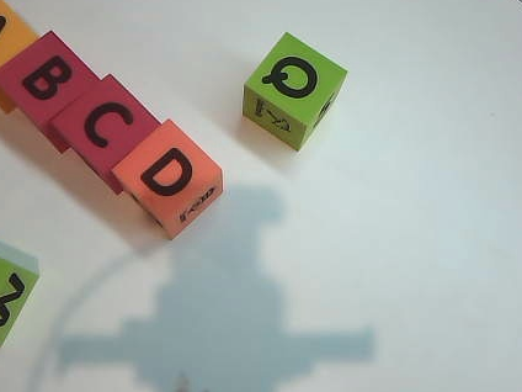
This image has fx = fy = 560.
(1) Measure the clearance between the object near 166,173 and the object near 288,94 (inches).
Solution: 2
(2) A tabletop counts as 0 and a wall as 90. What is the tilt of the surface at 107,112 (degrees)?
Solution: 0
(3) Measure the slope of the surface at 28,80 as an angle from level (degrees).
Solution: 0
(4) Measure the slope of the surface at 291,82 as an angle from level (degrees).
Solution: 1
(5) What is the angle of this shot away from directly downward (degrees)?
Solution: 16
